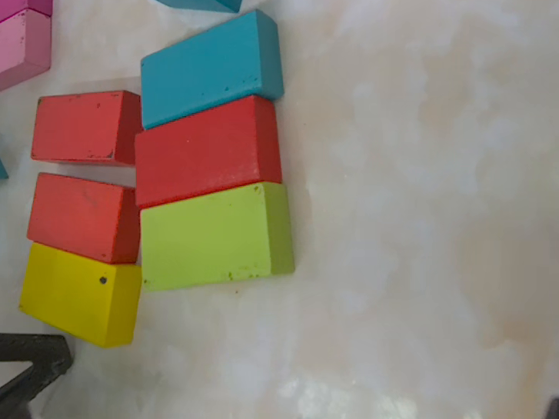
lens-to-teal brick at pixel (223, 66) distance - 196 mm
